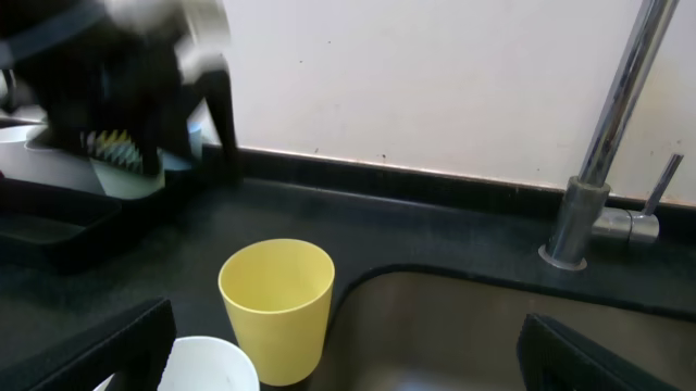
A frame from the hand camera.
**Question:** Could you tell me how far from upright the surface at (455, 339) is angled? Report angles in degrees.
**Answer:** 88

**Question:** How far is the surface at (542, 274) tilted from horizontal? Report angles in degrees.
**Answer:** 0

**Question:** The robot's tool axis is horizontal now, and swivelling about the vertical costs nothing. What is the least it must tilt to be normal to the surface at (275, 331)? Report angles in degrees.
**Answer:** 4

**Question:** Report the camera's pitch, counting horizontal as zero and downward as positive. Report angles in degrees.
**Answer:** 28

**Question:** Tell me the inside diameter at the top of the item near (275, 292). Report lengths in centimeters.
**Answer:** 6.6

